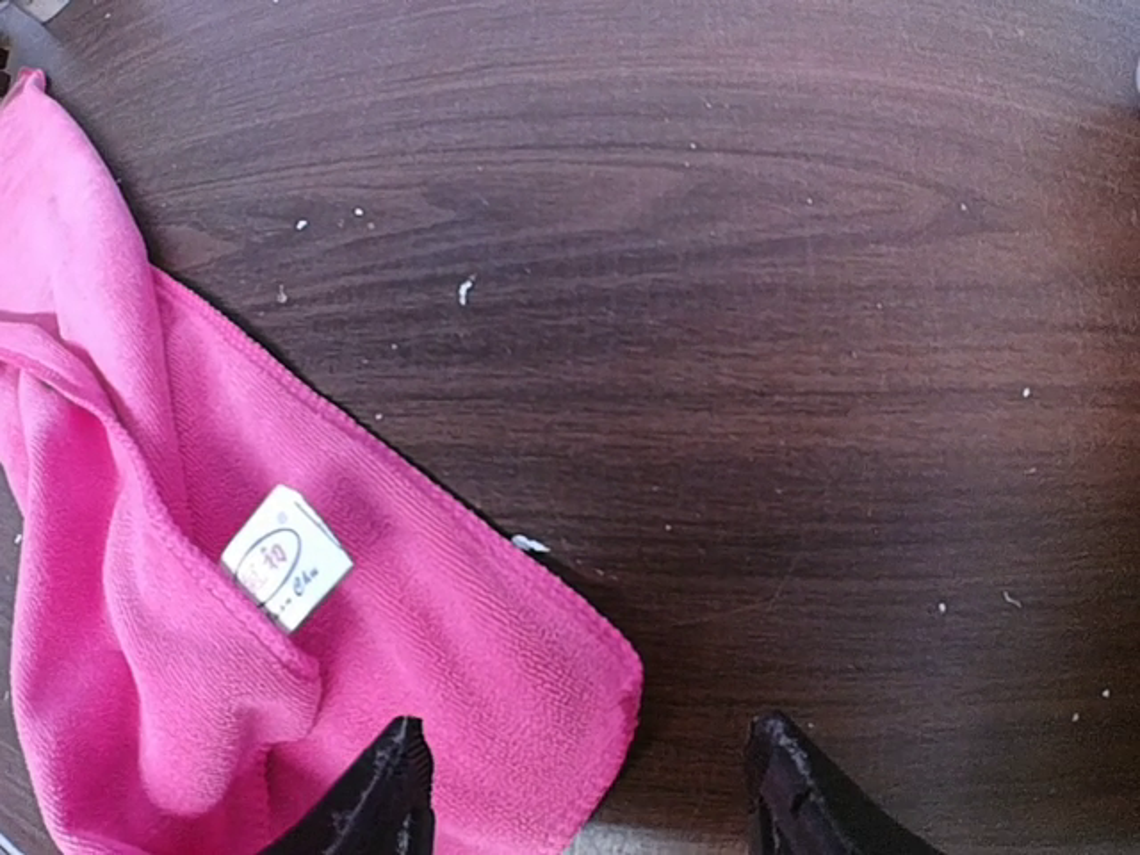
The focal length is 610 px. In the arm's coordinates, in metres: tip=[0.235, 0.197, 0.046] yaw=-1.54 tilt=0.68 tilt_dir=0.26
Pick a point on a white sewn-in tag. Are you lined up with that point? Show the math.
White sewn-in tag: pixel (285, 556)
Spot straight below the gripper: (612, 710)
Error right in the picture ≈ -0.070 m
Error up in the picture ≈ 0.032 m
Picture right, in the arm's axes = (cos(yaw), sin(yaw)) = (cos(-1.54), sin(-1.54)) = (0.031, -1.000)
Picture up, in the arm's axes = (-sin(yaw), cos(yaw)) = (1.000, 0.031)
Move = error right × picture right + error up × picture up = -0.070 × (0.031, -1.000) + 0.032 × (1.000, 0.031) = (0.030, 0.071) m
Goal = tip + move = (0.235, 0.197) + (0.030, 0.071) = (0.265, 0.268) m
Distance to move = √(0.030² + 0.071²) = 0.077 m
Lined up (within 0.02 m)? 0.077 ≥ 0.02, so no
